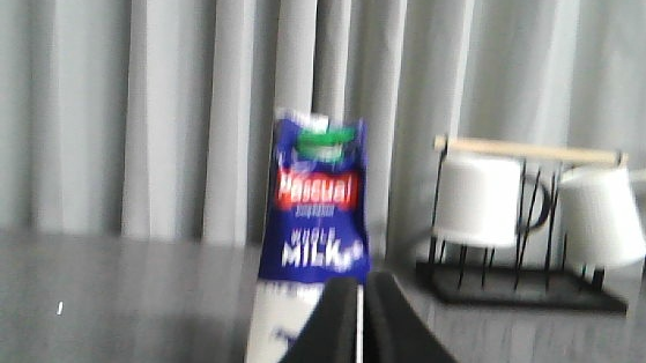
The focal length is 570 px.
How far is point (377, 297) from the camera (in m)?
0.10
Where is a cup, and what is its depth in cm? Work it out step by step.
Position in the image: (607, 238)
Endpoints: (607, 168), (621, 265)
Apparent size = sqrt((621 - 607)**2 + (265 - 168)**2) = 98 px
True size ~ 10.8 cm
Depth = focal length * true size / apparent size = 570 * 10.8 / 98 = 62.8 cm
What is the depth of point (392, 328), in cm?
9.2
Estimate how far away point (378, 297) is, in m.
0.10
